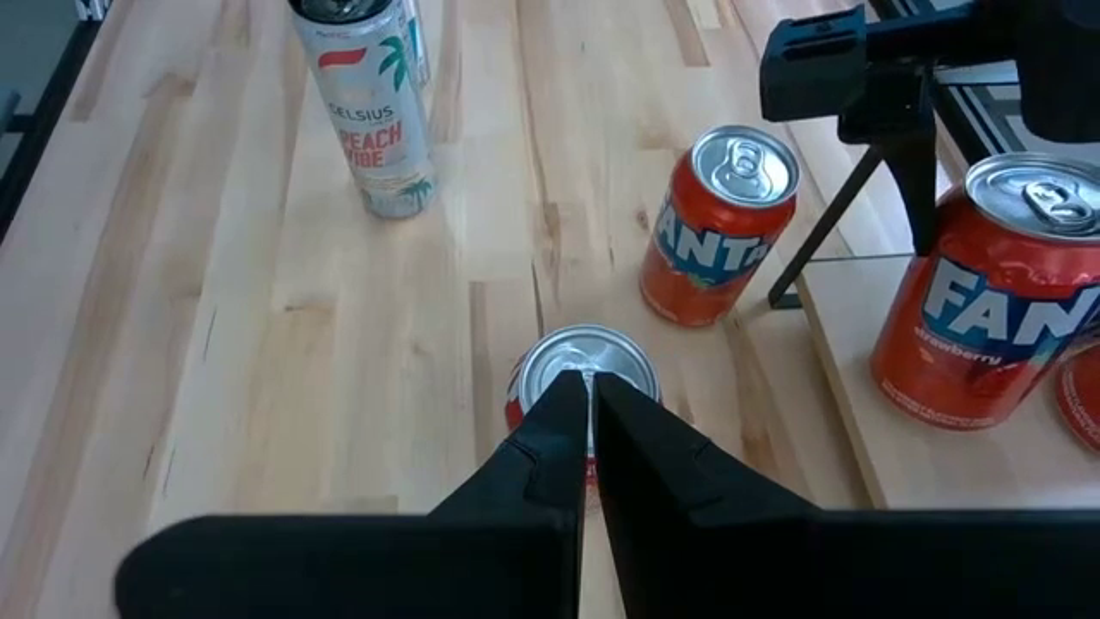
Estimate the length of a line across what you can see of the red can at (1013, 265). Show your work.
Real span ≈ 13.3 cm
Edges: (936, 425), (1065, 161)
Apparent span = sqrt((1065 - 936)^2 + (425 - 161)^2) = 294 px
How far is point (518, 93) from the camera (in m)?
0.471
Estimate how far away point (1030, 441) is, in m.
0.291
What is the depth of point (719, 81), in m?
0.487
